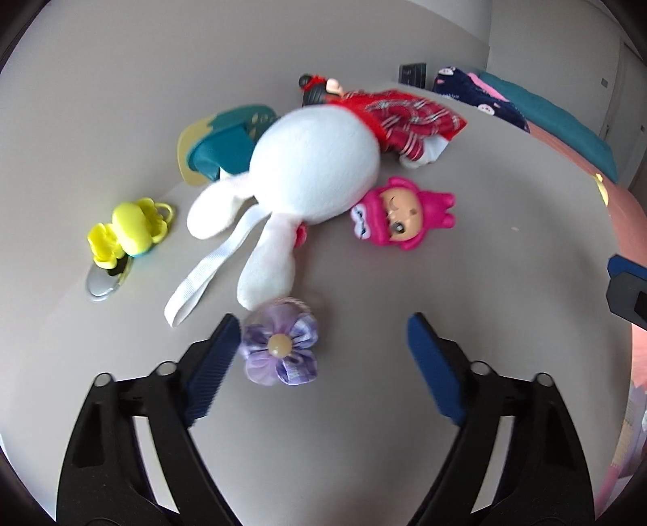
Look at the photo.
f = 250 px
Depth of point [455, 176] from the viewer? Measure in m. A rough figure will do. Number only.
0.21

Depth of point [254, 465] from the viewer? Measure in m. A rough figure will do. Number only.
0.08

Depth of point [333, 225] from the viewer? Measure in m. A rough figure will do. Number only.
0.17

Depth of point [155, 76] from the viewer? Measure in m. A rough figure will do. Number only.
0.13

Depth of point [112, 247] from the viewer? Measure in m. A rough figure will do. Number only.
0.14

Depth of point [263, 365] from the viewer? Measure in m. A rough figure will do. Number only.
0.10

